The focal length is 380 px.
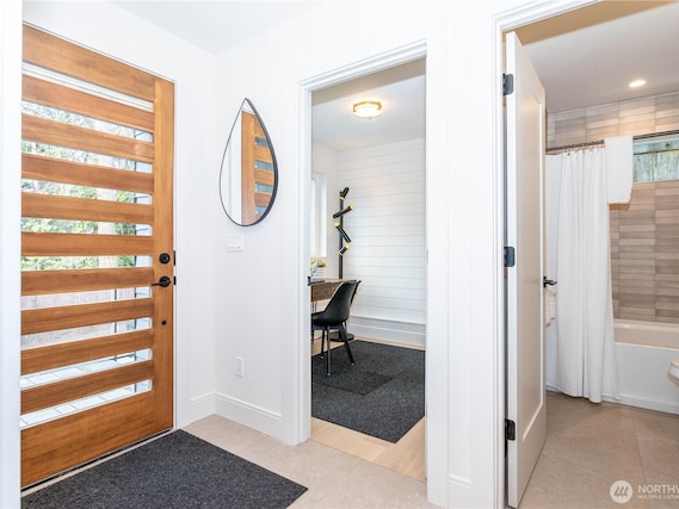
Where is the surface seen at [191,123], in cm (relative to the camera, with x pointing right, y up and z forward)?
(-96, 85, 248)

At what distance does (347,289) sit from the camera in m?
3.56

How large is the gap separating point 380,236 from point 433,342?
3.30m

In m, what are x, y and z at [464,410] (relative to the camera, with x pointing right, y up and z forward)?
(0.54, -0.67, 1.66)

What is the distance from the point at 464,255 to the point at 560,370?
2011mm

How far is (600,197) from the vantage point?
289 centimetres

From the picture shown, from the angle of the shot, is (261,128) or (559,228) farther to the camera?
(559,228)

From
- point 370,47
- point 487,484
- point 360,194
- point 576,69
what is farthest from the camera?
point 360,194

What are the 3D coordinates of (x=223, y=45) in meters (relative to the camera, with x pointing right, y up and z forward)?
(-0.76, 1.36, 2.50)

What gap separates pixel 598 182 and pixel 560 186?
0.25 meters

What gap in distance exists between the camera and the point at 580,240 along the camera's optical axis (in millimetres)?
2952

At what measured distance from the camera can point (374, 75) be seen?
291 cm

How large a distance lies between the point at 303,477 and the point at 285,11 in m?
2.49

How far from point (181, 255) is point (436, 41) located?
1.87 m

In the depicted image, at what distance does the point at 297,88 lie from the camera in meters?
2.20

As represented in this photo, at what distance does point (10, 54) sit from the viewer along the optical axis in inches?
39.2

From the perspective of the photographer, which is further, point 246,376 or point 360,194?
point 360,194

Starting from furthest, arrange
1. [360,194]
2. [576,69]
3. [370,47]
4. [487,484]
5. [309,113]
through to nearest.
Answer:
[360,194] → [576,69] → [309,113] → [370,47] → [487,484]

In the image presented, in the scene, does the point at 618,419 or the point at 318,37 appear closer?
the point at 318,37

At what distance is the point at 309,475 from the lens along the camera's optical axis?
1.92 m

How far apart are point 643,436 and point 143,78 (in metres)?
3.66

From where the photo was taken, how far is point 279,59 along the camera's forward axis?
2.28m

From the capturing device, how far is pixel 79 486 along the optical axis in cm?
180
